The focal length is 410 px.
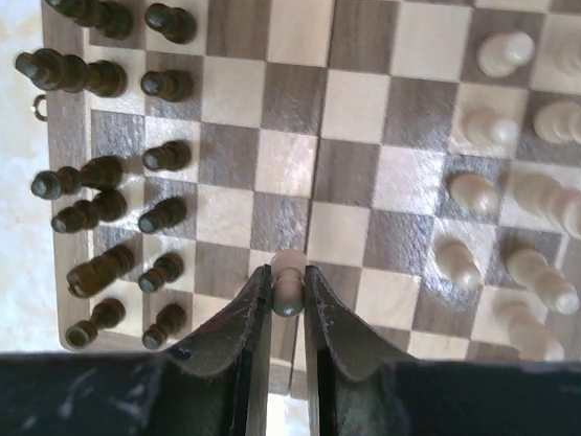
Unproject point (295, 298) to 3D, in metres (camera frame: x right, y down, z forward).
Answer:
(0.002, 0.028, 0.141)

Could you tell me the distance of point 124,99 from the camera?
8.09 inches

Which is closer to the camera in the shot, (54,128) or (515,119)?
(515,119)

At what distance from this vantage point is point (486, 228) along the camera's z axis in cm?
19.1

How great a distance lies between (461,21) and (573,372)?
0.176m

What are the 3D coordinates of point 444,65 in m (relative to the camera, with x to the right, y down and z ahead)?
(0.067, -0.067, 0.177)

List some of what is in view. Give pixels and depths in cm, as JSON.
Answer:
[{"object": "board", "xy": [363, 102], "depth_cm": 18.6}, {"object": "pale pawn", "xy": [289, 265], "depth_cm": 15.6}]

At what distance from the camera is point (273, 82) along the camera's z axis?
19.1 centimetres

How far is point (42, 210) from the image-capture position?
0.258 meters

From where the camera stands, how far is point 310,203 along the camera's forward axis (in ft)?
0.662

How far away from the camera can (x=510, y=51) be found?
14.7cm

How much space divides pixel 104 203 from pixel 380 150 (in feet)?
0.453

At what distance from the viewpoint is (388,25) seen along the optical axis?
17.7 cm

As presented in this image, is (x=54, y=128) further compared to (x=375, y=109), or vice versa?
(x=54, y=128)

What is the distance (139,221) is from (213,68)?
0.261ft

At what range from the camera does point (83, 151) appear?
0.711 feet

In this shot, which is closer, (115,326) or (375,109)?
(375,109)

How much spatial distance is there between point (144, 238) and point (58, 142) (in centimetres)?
6.8
